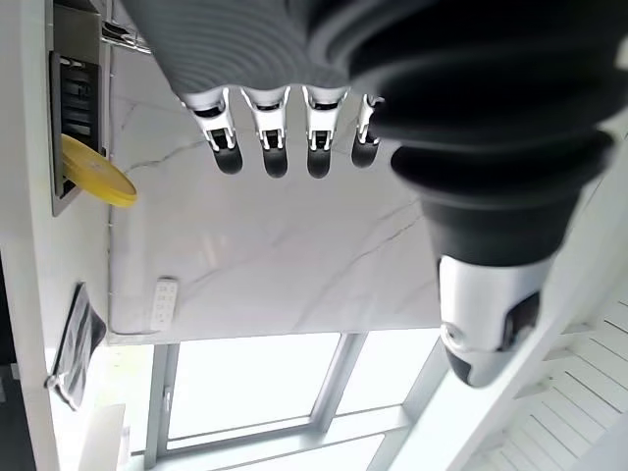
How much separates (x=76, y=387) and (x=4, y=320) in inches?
10.55

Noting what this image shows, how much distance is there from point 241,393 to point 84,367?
4.390 ft

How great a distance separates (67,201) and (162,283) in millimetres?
573

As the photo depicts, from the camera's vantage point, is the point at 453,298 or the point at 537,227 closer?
the point at 537,227

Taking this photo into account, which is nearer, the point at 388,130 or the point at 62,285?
the point at 388,130

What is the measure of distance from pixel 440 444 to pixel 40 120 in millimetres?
2650

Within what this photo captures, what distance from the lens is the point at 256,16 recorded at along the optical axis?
0.060 m

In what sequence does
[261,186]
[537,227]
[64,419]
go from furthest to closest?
[261,186] → [64,419] → [537,227]

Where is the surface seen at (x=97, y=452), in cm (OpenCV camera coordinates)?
(-64.9, 58.3, 88.6)

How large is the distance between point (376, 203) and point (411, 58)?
4.038 ft

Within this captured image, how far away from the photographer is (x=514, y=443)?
216.4 cm

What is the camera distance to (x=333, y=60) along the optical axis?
6.4 centimetres

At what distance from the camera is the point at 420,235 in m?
1.420

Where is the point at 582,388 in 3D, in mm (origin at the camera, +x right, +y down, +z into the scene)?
(1642, 850, 1910)

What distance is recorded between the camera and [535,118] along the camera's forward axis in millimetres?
45

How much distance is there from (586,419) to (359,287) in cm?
175.0

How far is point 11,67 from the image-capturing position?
13.49 inches

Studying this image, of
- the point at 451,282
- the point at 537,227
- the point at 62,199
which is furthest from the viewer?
the point at 62,199

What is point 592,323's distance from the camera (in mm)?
1936

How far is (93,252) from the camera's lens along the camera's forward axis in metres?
0.775

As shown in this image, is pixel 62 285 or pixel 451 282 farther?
pixel 62 285

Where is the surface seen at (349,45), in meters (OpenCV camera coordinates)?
(0.006, -0.039, 0.058)

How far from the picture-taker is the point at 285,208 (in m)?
1.123
